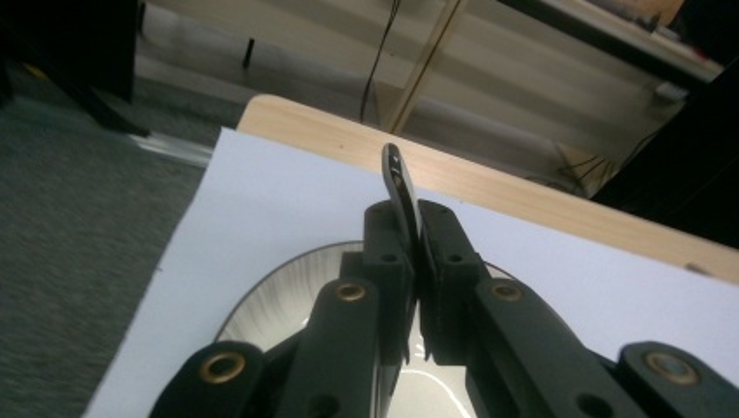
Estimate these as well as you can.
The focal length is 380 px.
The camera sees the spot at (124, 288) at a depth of 82.9 centimetres.
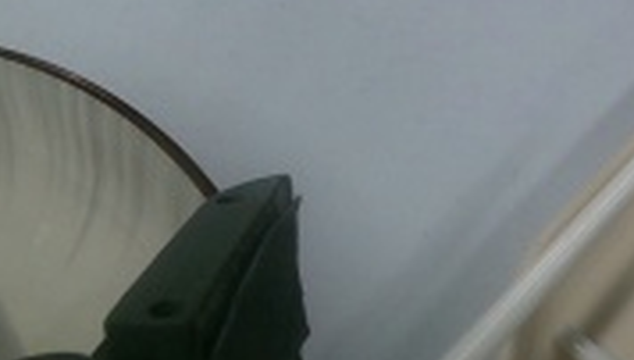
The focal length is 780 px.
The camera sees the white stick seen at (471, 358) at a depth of 12.9 centimetres.
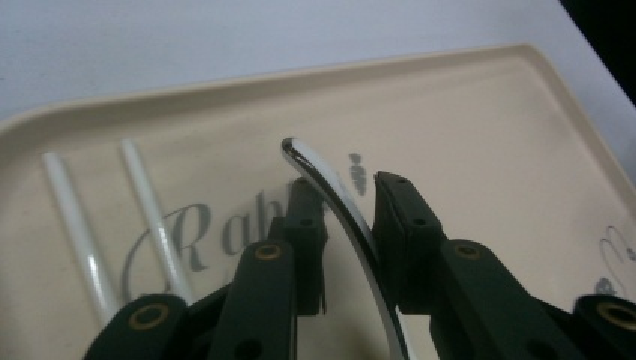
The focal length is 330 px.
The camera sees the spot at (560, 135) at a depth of 27.0 centimetres.
